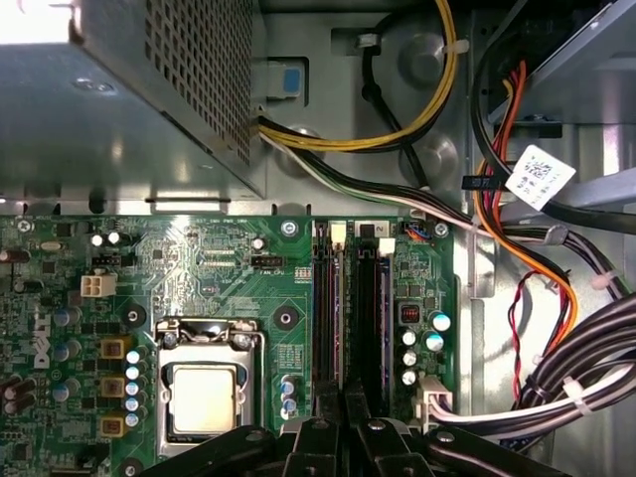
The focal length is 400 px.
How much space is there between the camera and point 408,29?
7.92 inches

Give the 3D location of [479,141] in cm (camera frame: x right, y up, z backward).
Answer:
(5.3, 3.3, -12.8)

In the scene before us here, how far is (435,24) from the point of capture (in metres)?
0.200

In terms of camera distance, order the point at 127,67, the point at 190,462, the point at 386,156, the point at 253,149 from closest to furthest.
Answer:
the point at 127,67
the point at 190,462
the point at 253,149
the point at 386,156

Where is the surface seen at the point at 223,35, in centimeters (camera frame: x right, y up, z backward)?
(-2.9, 6.5, -12.2)

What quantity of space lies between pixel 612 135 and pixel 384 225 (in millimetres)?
123

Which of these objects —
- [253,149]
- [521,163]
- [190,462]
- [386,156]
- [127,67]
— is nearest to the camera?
[127,67]

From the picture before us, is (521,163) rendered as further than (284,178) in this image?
No

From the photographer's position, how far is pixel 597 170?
0.194 m

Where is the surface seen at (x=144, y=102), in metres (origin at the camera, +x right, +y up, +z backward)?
(-0.031, 0.026, -0.072)

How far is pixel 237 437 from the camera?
0.099 meters

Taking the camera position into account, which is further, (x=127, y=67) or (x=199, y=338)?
(x=199, y=338)

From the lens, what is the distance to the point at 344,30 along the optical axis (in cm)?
20.3

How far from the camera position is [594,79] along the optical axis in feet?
0.473

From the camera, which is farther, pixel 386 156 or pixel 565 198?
pixel 386 156

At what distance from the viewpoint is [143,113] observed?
77 millimetres

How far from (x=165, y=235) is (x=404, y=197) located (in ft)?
0.386

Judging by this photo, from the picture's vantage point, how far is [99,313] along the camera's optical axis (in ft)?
0.631

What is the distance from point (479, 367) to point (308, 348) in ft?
0.279

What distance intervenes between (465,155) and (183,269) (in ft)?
0.491

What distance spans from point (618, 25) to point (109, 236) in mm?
206

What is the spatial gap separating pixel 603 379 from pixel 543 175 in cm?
7.0

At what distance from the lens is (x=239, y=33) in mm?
143
